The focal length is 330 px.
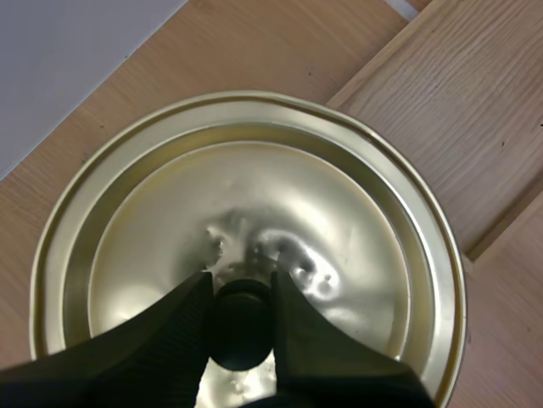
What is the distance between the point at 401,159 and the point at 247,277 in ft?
0.255

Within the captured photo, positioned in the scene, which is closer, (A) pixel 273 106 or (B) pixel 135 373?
(B) pixel 135 373

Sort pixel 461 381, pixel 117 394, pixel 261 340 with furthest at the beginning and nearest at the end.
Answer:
pixel 461 381 > pixel 261 340 > pixel 117 394

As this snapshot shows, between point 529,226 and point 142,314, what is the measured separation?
0.935 feet

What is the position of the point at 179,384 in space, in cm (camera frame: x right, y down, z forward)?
(-2.7, 5.0, 9.1)

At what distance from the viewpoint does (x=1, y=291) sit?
10.00 inches

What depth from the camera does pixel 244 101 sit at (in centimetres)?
13.1

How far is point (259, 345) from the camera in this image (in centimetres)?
11.1

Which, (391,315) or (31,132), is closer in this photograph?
(391,315)

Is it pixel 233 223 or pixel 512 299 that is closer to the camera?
pixel 233 223

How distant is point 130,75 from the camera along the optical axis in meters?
0.268

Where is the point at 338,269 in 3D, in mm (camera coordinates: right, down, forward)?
(25, 27, 137)

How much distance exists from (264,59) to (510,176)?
21.3cm

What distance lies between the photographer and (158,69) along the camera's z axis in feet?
0.882

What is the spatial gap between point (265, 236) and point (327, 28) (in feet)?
0.694

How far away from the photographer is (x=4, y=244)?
0.844 feet

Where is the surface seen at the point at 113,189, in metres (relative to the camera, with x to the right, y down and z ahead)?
(-0.066, -0.005, 0.133)

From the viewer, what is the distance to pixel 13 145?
25.8 cm

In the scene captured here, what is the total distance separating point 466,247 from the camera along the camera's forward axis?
9.63 inches

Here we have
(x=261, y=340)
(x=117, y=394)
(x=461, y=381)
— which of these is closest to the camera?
(x=117, y=394)

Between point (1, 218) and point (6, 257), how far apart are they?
31mm

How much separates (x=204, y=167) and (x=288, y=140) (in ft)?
0.120

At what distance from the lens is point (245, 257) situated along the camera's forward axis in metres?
0.138
